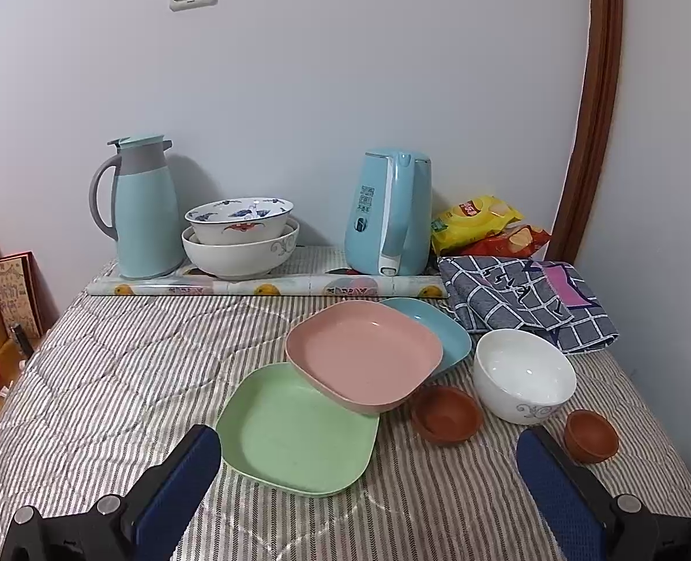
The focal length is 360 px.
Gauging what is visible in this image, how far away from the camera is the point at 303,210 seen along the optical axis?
672 millimetres

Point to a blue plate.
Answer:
[434,324]

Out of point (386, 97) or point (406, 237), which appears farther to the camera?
point (386, 97)

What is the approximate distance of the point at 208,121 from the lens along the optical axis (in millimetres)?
572

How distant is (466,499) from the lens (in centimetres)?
25.5

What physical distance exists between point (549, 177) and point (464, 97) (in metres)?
0.27

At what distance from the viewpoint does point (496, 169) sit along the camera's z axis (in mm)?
659

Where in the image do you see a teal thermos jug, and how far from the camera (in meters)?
(142, 209), 0.502 meters

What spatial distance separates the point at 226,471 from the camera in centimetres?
27.0

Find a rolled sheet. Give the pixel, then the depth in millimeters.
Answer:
(266, 288), 513 millimeters

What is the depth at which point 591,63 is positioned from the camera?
51.4 cm

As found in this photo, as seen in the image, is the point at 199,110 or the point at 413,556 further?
the point at 199,110

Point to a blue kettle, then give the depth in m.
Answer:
(390, 212), 0.473 m

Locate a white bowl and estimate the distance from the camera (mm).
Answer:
(524, 375), 368 mm

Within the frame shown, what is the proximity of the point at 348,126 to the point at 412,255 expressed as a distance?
0.27m

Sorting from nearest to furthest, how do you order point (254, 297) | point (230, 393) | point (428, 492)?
1. point (428, 492)
2. point (230, 393)
3. point (254, 297)

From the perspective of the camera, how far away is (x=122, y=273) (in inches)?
21.39

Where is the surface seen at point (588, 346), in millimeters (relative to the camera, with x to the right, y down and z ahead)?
(362, 88, 434)

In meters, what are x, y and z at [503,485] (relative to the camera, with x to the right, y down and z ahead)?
(0.146, 0.188, 0.265)

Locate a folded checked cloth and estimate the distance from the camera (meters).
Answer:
[526,296], 0.492 meters

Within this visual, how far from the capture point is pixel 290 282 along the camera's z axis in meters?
0.52

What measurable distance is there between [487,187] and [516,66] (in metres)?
0.27

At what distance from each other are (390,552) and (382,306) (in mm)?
263
